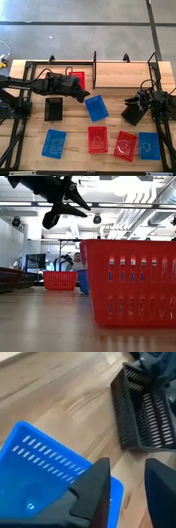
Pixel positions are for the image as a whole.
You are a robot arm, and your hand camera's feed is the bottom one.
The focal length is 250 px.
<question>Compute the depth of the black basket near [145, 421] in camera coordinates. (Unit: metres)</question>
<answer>about 0.488 m</answer>
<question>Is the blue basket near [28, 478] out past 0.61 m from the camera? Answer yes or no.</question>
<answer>no</answer>
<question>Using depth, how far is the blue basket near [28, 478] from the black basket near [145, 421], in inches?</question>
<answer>about 10.8 in</answer>
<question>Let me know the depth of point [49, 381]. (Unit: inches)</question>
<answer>about 14.8 in</answer>
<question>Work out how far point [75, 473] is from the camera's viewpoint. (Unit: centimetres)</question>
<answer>about 30.7 cm</answer>
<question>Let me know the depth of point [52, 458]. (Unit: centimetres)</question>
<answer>about 29.5 cm</answer>
